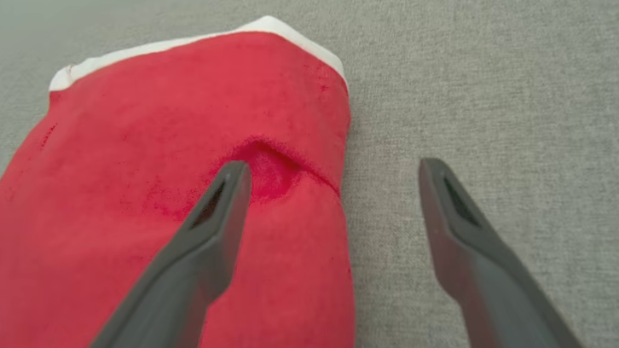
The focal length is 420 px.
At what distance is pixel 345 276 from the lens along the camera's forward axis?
13.5 centimetres

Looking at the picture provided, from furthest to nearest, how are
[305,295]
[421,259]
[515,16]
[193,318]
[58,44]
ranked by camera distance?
[58,44]
[515,16]
[421,259]
[305,295]
[193,318]

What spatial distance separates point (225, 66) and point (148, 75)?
0.03m

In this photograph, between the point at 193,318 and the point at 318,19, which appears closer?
the point at 193,318

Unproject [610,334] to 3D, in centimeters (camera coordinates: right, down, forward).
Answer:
(8.6, 4.6, 12.1)

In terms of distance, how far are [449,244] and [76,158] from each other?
5.69 inches

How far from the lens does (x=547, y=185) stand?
0.15 m

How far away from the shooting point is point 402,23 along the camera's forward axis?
21.7cm

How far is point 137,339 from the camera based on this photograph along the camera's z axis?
66mm

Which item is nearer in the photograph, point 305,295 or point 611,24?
point 305,295

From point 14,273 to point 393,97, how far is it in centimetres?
16.3

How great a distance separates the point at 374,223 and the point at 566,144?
77 mm

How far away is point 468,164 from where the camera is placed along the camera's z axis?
161 millimetres

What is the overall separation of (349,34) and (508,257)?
173 millimetres

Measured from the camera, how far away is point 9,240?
0.514ft

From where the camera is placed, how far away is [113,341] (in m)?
0.07

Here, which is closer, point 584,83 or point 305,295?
point 305,295

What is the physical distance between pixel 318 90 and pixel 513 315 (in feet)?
0.38

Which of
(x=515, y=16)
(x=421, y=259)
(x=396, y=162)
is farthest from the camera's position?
(x=515, y=16)

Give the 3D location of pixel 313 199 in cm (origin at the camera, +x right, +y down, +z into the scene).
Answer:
(0.1, 0.8, 14.1)

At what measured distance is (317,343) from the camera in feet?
0.39

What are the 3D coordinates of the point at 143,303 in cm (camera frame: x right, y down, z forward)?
(-2.7, 2.1, 7.2)

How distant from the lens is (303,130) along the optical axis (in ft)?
0.48
